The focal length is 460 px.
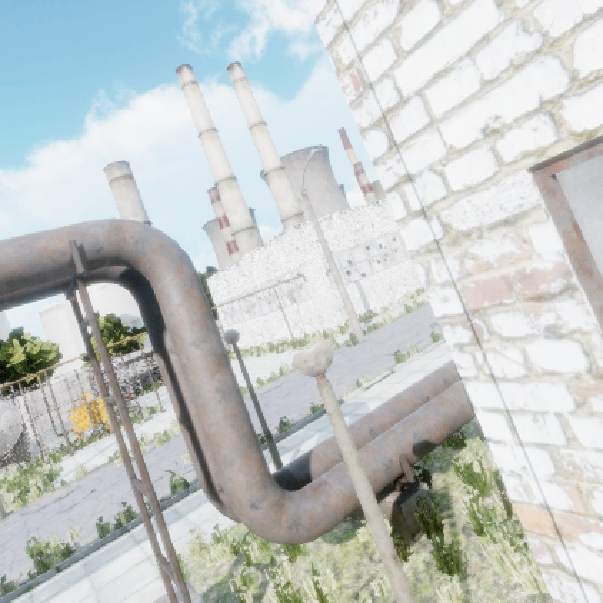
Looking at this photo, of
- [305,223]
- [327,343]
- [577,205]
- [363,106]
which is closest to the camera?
[327,343]

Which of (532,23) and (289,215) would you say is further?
(289,215)

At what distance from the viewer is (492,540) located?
578 centimetres

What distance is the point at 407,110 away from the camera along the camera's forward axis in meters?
3.14

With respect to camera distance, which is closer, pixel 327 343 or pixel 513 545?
pixel 327 343

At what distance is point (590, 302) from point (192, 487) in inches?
437

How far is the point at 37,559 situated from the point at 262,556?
19.0ft

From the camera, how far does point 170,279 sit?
5.53m

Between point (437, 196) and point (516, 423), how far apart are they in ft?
5.51

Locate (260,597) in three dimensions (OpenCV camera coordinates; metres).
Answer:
(-0.57, 3.99, 6.79)

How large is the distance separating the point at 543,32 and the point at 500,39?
0.24 meters

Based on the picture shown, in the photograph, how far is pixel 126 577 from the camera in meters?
8.85

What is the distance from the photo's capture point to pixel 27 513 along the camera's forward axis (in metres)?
16.0

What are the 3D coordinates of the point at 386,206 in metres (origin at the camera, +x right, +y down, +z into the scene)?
(6.78, -7.76, 36.14)

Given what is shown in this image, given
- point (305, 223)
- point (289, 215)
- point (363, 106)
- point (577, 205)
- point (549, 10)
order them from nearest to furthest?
point (549, 10), point (363, 106), point (577, 205), point (305, 223), point (289, 215)

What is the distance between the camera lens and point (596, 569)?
10.8 feet

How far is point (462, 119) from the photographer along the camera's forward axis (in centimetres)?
285

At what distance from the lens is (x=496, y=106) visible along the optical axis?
265 centimetres

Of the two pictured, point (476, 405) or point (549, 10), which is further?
point (476, 405)

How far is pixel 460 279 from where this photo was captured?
10.8 feet

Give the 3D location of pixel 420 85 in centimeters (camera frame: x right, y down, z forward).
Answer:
(81, -148, 298)

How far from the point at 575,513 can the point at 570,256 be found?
5.75ft

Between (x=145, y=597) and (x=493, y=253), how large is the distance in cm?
799
